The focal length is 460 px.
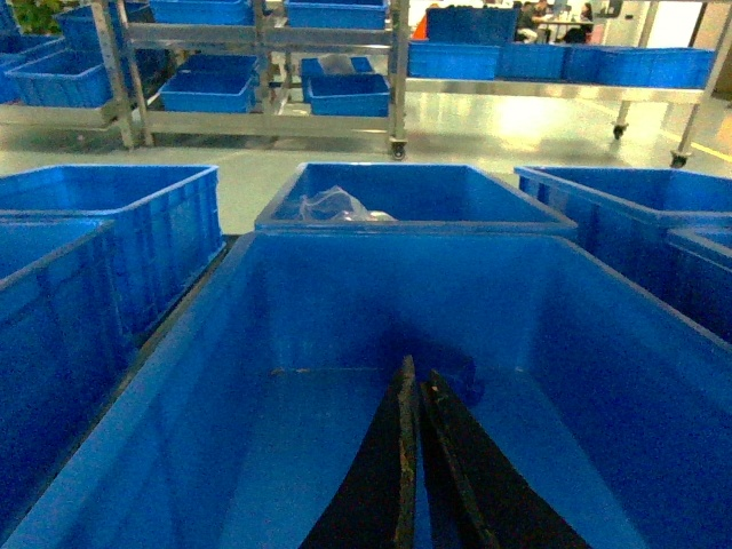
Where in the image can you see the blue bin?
(342, 296)

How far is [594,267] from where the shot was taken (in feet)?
1.269

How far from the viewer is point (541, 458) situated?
39.6 cm

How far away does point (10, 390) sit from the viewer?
33.0 centimetres

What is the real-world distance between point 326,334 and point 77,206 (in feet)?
2.302

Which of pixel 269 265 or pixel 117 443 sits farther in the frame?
pixel 269 265

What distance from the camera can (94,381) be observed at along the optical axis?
443 mm

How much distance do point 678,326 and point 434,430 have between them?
0.277 metres

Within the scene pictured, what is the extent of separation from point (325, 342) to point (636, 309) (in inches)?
11.71

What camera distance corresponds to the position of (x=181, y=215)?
2.347 feet

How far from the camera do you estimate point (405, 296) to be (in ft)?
1.586

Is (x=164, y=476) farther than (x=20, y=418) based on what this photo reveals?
No

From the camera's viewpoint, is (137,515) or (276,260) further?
(276,260)

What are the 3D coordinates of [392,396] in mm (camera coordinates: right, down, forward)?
(3, 21, 88)

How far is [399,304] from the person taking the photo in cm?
48.6

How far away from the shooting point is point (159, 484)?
0.696 ft

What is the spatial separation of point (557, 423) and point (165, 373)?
0.353m

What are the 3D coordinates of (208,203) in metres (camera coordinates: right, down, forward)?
(-0.310, -0.150, 0.849)
